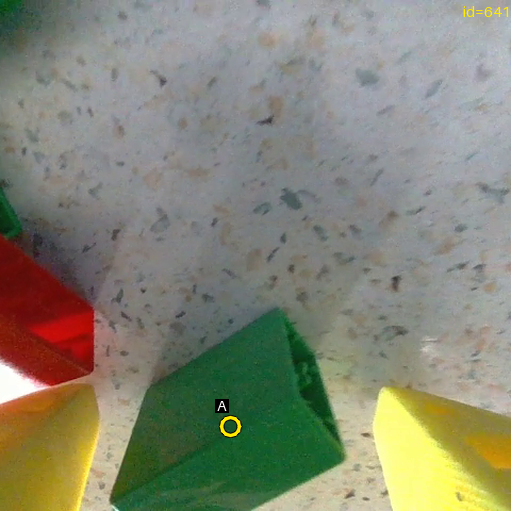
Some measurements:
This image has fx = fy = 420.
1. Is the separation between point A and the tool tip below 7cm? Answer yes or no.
yes
